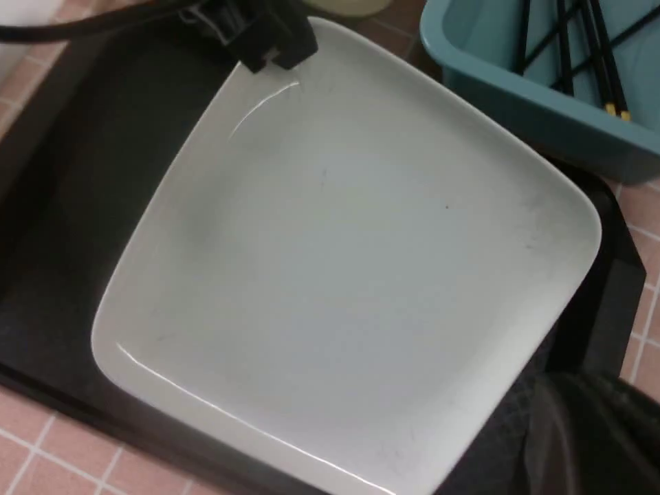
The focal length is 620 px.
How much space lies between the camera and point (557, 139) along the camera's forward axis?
0.437 meters

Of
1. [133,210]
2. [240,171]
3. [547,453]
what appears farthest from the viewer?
[133,210]

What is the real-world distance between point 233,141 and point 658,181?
13.67 inches

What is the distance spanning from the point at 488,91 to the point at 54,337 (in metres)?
0.326

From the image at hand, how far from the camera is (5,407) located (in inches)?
15.81

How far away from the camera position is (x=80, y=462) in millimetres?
393

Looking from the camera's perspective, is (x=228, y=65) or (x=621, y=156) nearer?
(x=621, y=156)

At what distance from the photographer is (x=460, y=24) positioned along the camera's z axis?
17.88 inches

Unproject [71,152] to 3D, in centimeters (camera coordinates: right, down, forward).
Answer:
(-18.3, -6.7, 45.1)

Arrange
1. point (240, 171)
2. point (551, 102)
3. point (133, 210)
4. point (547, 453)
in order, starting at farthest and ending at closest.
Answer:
point (133, 210) > point (551, 102) > point (240, 171) > point (547, 453)

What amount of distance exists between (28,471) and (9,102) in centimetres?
26.1

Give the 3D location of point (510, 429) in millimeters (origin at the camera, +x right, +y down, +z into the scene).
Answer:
(118, 119, 405)

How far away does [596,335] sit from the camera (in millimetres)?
405

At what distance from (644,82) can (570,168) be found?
0.112 meters

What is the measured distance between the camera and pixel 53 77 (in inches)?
17.50

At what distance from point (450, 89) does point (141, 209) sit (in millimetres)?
231

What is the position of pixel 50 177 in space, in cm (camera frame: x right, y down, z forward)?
(-19.3, -4.9, 44.1)

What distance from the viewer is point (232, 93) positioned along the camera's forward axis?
0.952ft

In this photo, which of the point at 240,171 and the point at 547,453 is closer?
the point at 547,453

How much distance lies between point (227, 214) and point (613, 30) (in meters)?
0.391

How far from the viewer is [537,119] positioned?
419 millimetres

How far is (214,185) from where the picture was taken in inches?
11.97

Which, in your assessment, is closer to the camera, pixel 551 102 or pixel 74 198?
pixel 551 102
